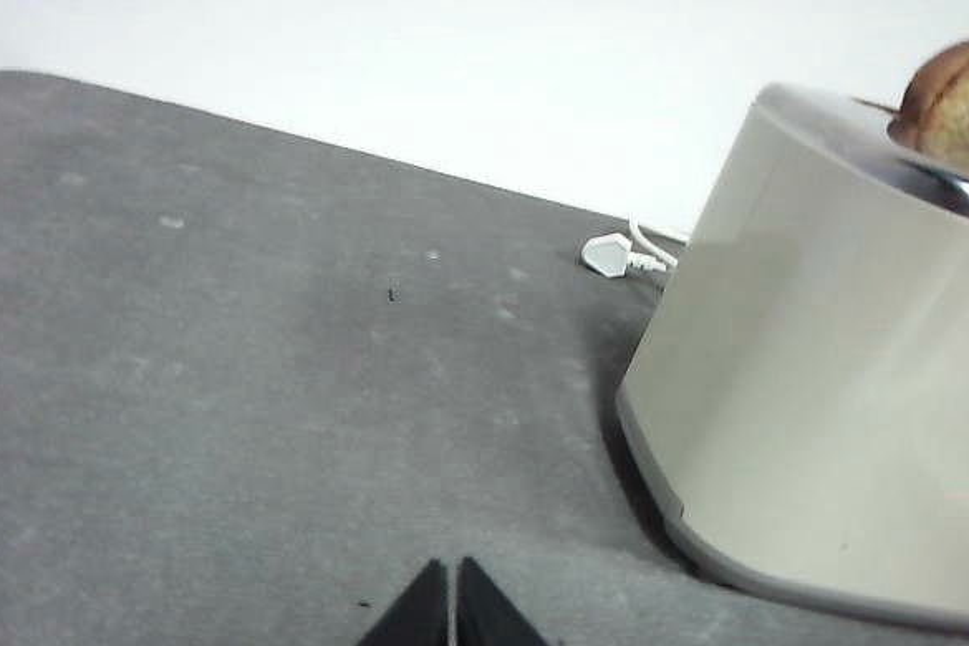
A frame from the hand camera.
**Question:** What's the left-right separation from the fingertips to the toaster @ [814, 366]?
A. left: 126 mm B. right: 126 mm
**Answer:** B

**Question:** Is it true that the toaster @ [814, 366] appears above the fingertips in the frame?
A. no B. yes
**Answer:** B

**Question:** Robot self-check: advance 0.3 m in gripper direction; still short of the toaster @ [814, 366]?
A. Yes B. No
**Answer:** B

